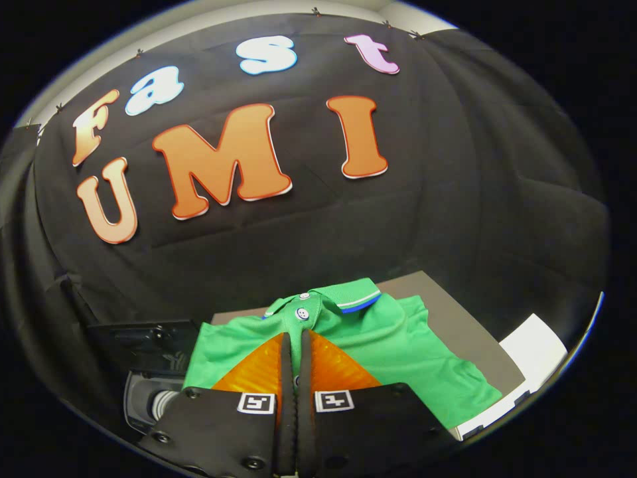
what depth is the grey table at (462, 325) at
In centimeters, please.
About 22.2 cm.
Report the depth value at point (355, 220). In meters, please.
About 0.695 m.
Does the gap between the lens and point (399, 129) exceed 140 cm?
No.
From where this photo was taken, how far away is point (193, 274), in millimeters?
About 643 mm.
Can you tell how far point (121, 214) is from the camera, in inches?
About 20.4 in.
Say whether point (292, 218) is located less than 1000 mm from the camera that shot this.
Yes.
